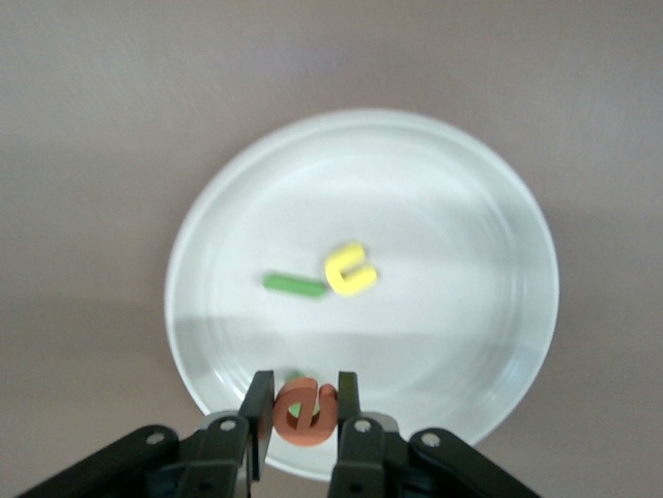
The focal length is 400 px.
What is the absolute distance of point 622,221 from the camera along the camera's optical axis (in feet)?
0.73

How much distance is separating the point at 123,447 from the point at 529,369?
0.20 m

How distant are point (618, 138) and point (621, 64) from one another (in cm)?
3.6

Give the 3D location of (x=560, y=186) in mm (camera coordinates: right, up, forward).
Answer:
(123, 35, 215)

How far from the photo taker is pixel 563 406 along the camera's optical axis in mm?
248

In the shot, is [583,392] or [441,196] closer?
[441,196]

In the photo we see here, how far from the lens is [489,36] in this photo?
0.20 metres

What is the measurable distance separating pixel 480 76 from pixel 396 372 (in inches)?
6.55

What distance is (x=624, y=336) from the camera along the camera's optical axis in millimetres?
239

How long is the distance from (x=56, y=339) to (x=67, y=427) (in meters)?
0.06

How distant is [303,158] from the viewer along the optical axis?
193mm

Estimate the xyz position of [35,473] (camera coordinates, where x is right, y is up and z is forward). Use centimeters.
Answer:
(-18.0, -13.4, 24.0)

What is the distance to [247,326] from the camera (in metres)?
0.22

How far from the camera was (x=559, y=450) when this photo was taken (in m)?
0.26

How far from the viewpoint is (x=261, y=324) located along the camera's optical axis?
22.0 centimetres

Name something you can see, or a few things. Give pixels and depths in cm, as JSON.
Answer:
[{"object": "beige plate", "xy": [466, 208], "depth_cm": 20.4}]

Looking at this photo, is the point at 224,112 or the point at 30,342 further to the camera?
the point at 30,342
